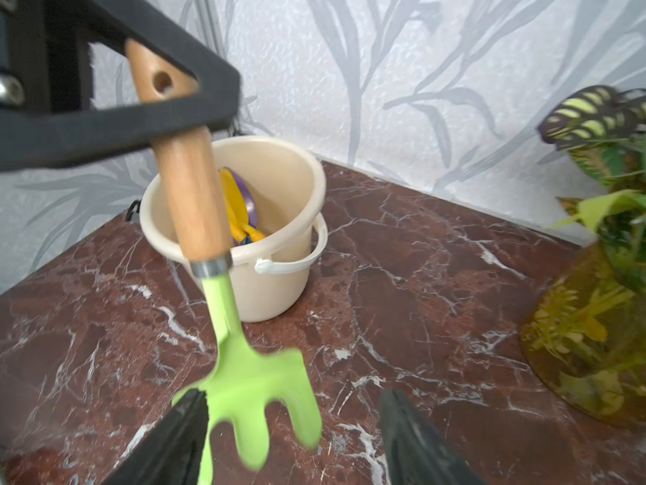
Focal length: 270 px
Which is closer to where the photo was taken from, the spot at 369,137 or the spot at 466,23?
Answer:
spot at 466,23
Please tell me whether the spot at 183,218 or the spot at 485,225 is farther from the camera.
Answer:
spot at 485,225
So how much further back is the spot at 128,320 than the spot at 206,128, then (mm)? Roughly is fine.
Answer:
292
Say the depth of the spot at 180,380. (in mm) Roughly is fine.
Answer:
344
